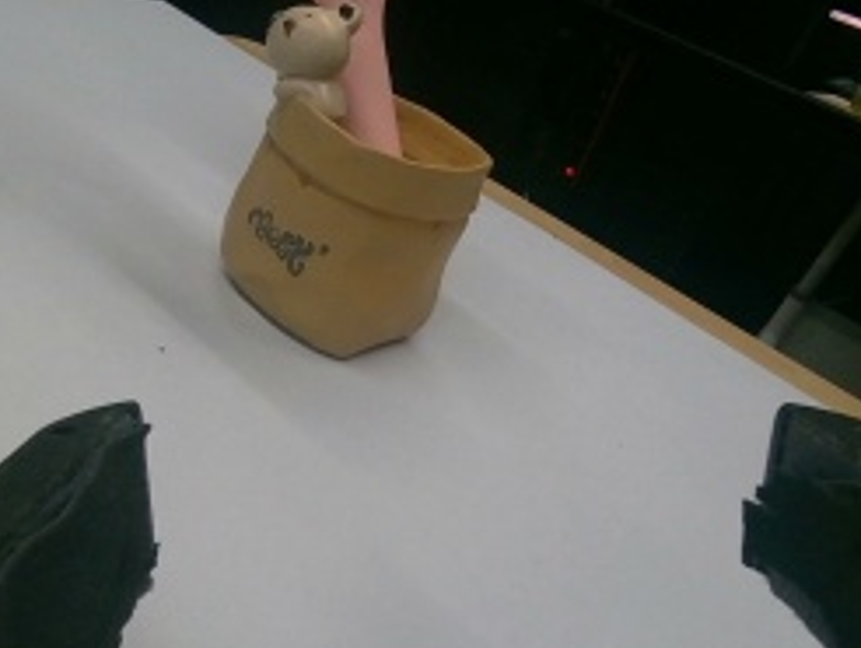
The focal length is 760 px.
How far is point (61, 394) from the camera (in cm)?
21.5
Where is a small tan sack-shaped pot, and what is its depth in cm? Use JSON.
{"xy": [344, 225], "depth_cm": 24.8}
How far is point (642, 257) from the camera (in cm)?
176.1
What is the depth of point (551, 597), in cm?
21.1
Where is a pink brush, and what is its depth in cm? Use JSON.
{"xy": [358, 82], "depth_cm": 26.3}
